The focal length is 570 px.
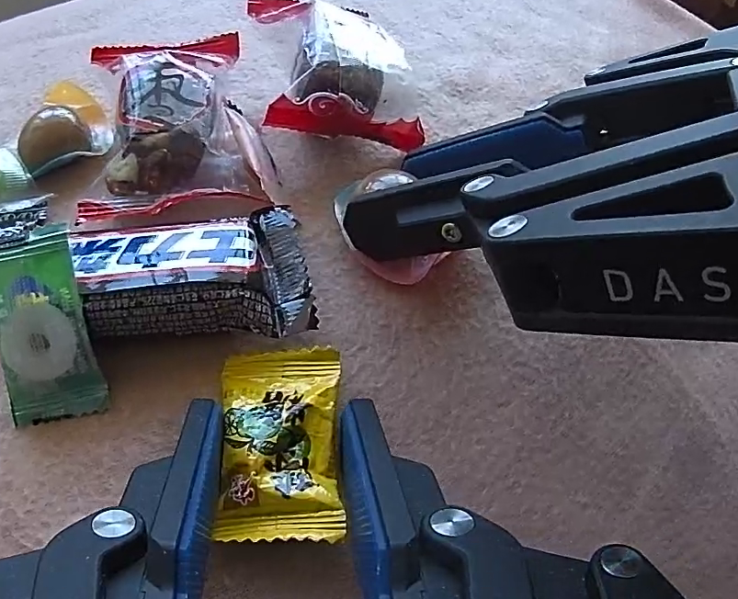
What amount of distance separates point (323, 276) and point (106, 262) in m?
0.058

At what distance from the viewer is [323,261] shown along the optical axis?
15.9 cm

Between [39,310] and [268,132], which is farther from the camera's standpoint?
[268,132]

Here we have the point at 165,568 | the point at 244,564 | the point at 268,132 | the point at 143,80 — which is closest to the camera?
the point at 165,568

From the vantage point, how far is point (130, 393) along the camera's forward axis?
12.4 centimetres

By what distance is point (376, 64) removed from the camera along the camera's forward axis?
18.0 centimetres

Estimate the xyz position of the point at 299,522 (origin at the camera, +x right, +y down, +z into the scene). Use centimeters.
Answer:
(-1.3, 4.4, 10.5)

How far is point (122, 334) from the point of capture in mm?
125

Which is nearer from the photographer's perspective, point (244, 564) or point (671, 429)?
point (244, 564)

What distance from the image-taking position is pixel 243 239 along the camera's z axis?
13.7 cm

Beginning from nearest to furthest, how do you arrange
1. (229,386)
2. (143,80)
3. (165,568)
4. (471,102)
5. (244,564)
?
1. (165,568)
2. (244,564)
3. (229,386)
4. (143,80)
5. (471,102)

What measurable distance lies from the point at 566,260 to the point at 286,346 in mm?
78

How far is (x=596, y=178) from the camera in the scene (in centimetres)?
9.3

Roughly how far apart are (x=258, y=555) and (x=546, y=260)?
0.079m

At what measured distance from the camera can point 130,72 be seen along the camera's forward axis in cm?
15.6

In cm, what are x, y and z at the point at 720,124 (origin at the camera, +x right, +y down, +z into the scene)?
(6.3, -2.9, 8.3)

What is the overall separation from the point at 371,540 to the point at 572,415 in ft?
0.252

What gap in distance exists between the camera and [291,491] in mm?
107

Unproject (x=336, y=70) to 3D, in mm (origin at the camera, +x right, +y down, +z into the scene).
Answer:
(-9, -73, 169)

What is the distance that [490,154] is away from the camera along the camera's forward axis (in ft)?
0.482

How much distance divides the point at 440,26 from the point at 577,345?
0.613 ft

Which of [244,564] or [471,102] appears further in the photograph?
[471,102]
